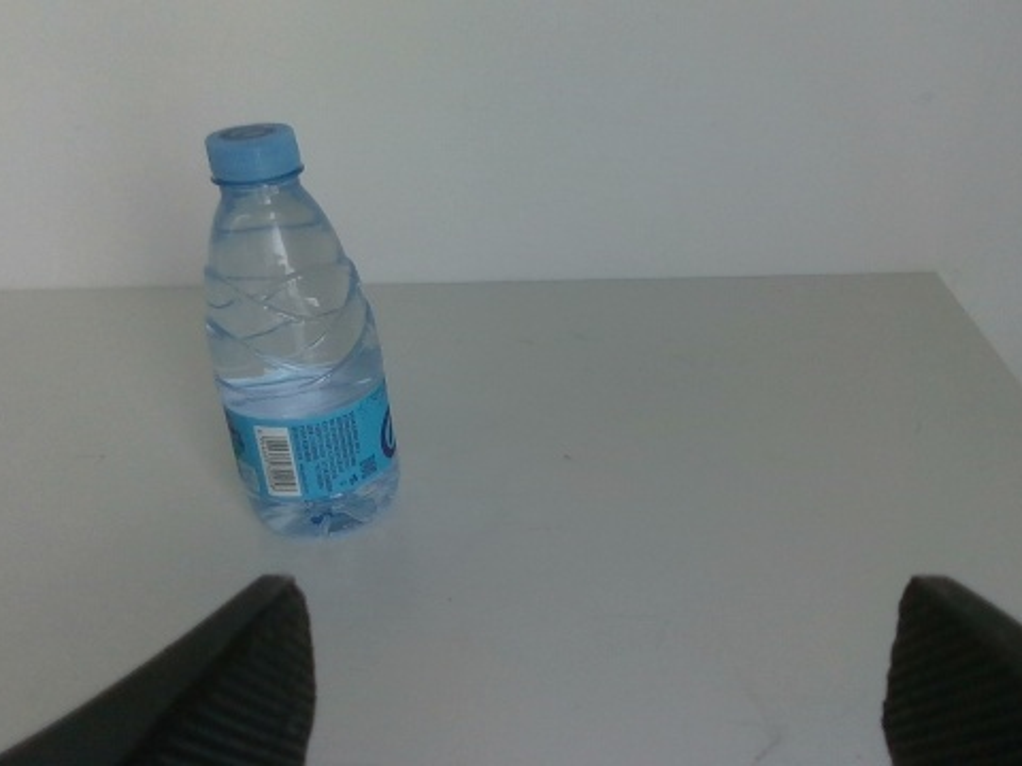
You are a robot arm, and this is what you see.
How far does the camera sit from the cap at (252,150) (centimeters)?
33.4 centimeters.
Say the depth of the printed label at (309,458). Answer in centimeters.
38.5 centimeters.
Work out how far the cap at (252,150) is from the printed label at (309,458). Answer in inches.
4.8 inches.
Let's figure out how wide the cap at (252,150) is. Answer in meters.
0.030 meters.
